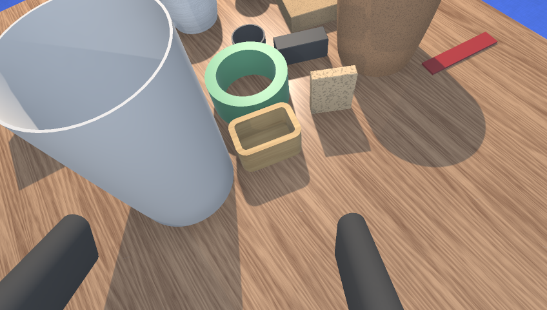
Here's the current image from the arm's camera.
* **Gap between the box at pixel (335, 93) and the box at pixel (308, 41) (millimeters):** 78 mm
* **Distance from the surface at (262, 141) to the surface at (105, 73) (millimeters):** 185 mm
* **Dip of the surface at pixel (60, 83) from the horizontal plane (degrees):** 90 deg
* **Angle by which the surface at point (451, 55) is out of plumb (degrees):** 90 deg
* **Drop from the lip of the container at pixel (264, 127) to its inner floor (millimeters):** 36 mm
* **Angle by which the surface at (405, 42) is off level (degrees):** 87 deg
